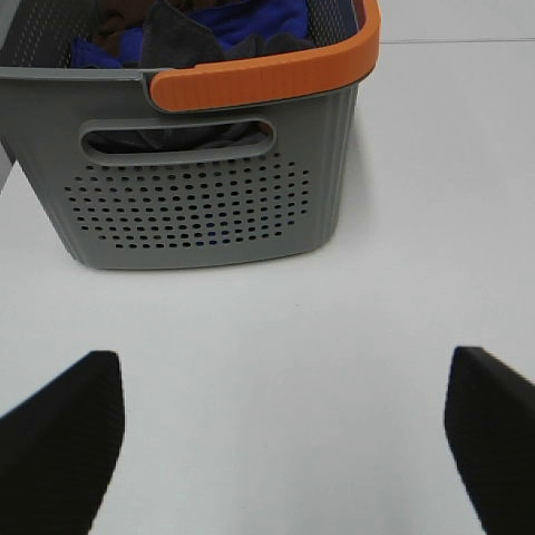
> With a tolerance of 4 centimeters, is the gripper pointed at the grey perforated basket at [207, 212]?
No.
> fingertips to the grey perforated basket at [207, 212], forward component along the approach axis only? Report lengths in centimetres. Leave out the unit.
28.0
> How far must I push the gripper forward so the fingertips line up with the towel at [184, 35]? Report lengths in centimetres. Leave out the unit.
37.3
> The towel at [184, 35] — how much sideways and how much up or down to line up? Report lengths in centimetres. Leave out the unit. Use signs: + is right and up.
-7.4, 7.1
